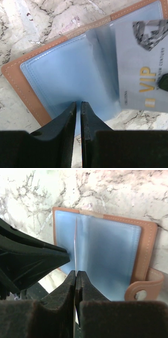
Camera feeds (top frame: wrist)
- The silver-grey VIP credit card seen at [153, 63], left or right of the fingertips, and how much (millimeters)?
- 58 millimeters to the right
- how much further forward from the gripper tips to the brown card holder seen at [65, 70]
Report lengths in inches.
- 0.6 inches
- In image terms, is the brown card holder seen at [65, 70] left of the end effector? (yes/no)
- yes
